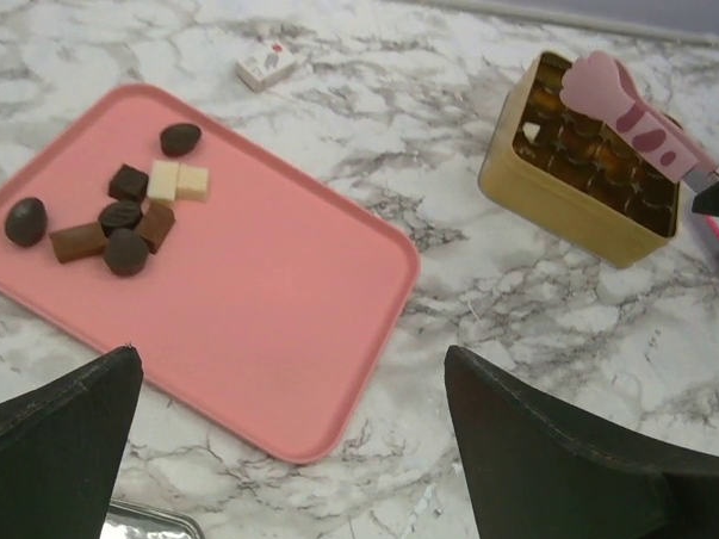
The pink tray near (256, 313) - right of the hand or not? True or false?
False.
How far does the hand have to reach forward to get level with the chocolate near (25, 225)? Use inches. A rough figure will do. Answer in a sentence.
The remaining forward travel before the fingers are even with the chocolate near (25, 225) is 7in.
How far does the arm still need to advance before the fingertips are even with the pink tray near (256, 313)? Use inches. A rough figure will do. Answer in a sentence.
Counting only the direction the gripper points, the pink tray near (256, 313) is ahead of the jaw tips by 6in.
Which side of the fingers is the chocolate near (25, 225) on, and how far over? Use inches. A rough figure will do. Answer in a sentence.
For the fingers to line up with the chocolate near (25, 225), the hand should shift 8in to the left.
